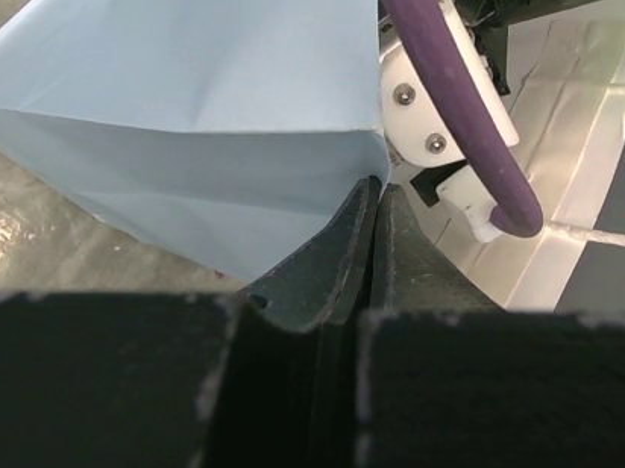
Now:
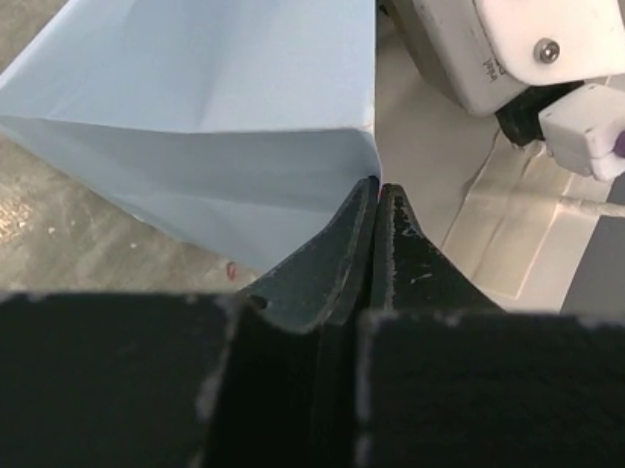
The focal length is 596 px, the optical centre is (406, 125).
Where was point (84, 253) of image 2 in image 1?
[66, 258]
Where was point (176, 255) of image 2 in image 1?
[162, 256]
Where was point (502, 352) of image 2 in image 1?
on the gripper
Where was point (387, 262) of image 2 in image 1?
on the gripper
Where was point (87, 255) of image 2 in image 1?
[69, 260]
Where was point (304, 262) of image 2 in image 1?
on the gripper
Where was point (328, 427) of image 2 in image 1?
on the gripper
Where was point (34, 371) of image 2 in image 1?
on the gripper
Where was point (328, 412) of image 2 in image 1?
on the gripper
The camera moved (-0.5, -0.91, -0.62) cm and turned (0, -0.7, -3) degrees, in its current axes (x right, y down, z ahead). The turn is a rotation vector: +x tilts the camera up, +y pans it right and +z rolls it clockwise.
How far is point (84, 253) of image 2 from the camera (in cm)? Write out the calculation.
In image 1: (66, 258)
Lens distortion: small
Corrected for the turn = (66, 258) rotated by (0, 0.7, 3) degrees = (69, 239)
Disparity in x = 69 - 84 = -15 px
Pixels from centre = 69 - 406 = -337 px
Depth = (focal length * move right - pixels from centre * move ahead) / disparity = (596 * (-0.5) - (-337) * (-0.62)) / (-15) = (-298 - 208.94) / (-15) = -506.94 / (-15) = 33.8 cm
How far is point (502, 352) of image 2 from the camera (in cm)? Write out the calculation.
In image 1: it moves with the camera, so can't triangulate
Depth ~ 3.2 cm
